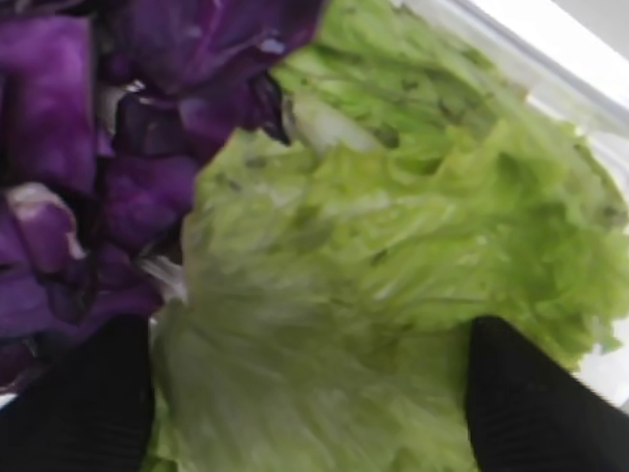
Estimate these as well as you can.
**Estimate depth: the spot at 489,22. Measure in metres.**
0.125 meters

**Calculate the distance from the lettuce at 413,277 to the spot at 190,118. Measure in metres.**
0.050 meters

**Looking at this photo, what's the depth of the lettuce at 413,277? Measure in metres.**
0.113 meters

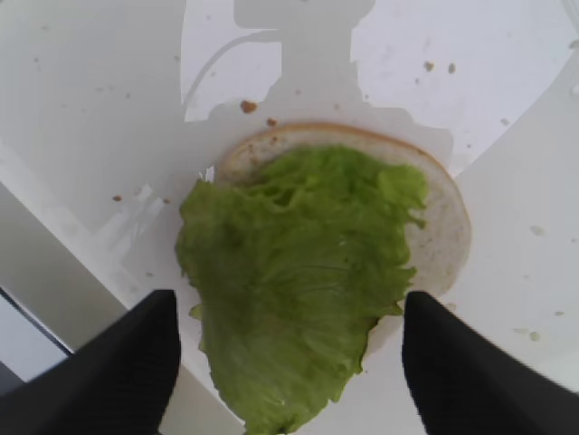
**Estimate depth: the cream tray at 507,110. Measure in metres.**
0.136 meters

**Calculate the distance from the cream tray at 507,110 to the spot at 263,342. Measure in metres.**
0.102 meters

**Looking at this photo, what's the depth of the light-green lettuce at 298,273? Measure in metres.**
0.128 meters

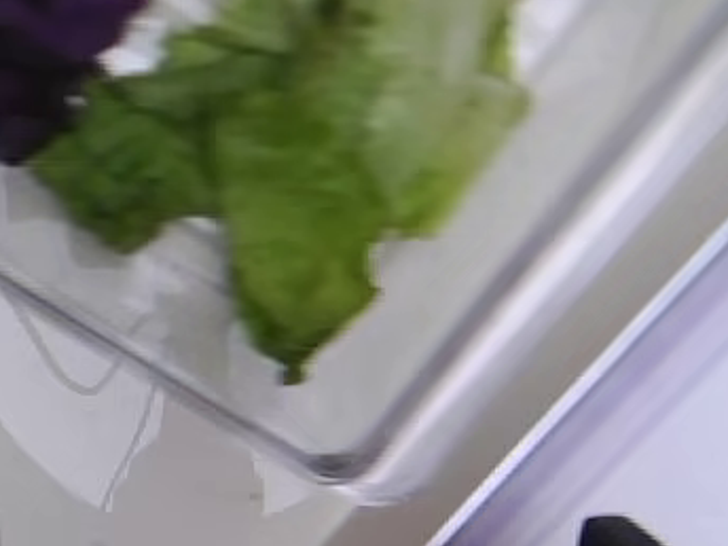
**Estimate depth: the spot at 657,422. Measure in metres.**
0.238 meters

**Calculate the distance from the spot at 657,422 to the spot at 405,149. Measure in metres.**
0.096 meters

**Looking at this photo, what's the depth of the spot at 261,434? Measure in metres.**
0.189 meters

